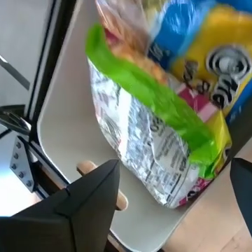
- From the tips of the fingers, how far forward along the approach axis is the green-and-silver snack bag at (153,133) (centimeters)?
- Approx. 1.8cm.
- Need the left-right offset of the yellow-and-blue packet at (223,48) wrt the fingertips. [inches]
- Approximately 0.9in right.
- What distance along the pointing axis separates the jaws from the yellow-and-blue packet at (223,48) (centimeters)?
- 1.6cm along the approach axis.
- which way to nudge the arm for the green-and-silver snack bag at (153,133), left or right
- Left, as far as I can tell.
